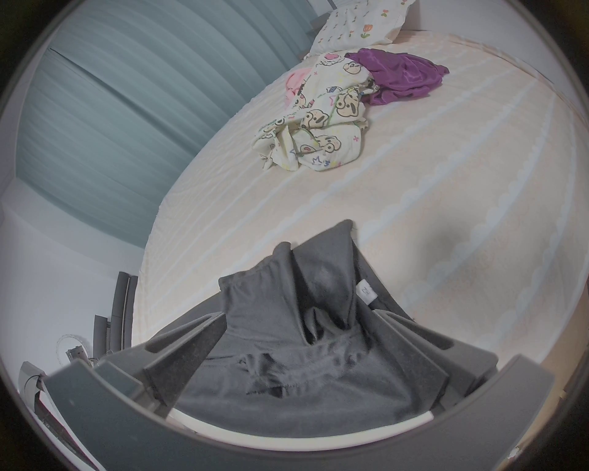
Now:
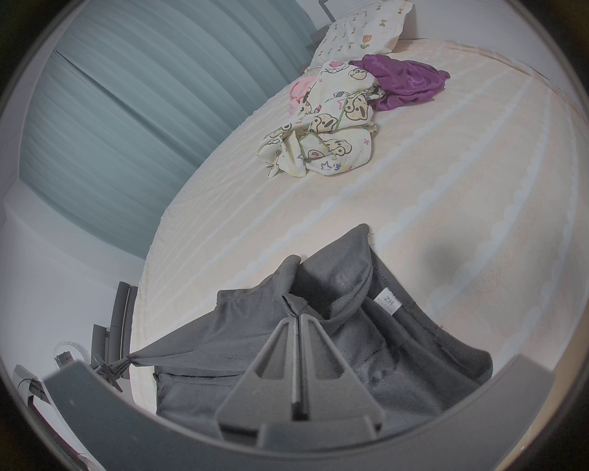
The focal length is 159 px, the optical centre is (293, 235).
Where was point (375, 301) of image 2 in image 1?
[354, 290]
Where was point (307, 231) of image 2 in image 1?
[296, 225]
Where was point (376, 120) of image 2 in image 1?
[369, 115]
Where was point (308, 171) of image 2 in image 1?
[300, 165]
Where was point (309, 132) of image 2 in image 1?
[301, 127]
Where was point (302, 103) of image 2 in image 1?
[297, 95]
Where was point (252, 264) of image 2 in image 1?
[246, 254]
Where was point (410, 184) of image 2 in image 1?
[395, 182]
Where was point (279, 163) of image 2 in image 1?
[273, 157]
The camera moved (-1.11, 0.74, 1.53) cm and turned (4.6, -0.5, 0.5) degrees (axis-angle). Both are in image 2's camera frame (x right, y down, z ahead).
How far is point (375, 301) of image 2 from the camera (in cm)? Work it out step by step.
In image 1: (354, 290)
Lens distortion: too large to triangulate
Depth by eye ~ 11.7 cm
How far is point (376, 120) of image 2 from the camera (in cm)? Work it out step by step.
In image 1: (369, 115)
Lens distortion: too large to triangulate
Depth by eye ~ 22.5 cm
